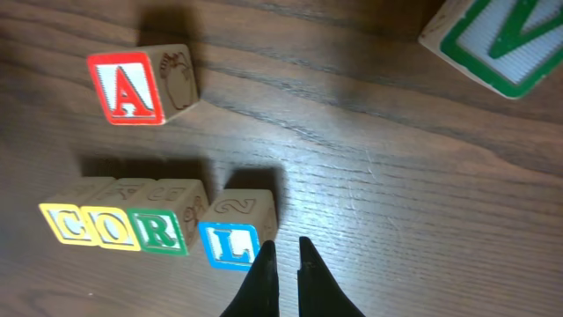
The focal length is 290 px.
camera range to the cube located at <237, 224> ... 132mm
the block located at <143, 79> - width ... 40mm
the block located at <143, 79> camera depth ... 111mm
